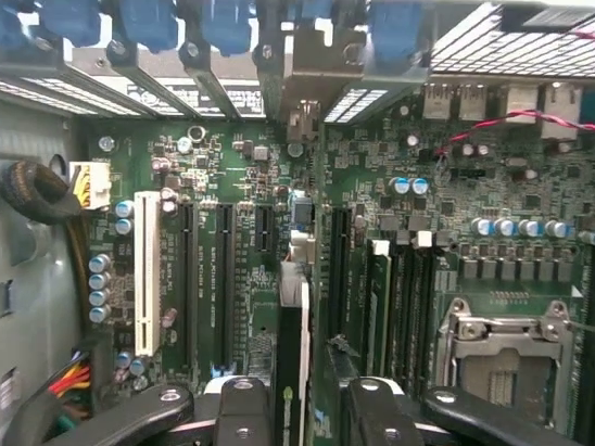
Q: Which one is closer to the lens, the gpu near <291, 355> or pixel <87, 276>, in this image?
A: the gpu near <291, 355>
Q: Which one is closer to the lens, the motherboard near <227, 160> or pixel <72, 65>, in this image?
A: pixel <72, 65>
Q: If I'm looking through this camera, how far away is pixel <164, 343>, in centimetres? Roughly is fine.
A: about 23 centimetres
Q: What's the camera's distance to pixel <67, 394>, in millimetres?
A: about 199 millimetres
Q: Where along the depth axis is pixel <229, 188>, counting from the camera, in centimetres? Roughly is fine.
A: about 23 centimetres
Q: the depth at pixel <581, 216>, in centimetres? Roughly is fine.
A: about 24 centimetres
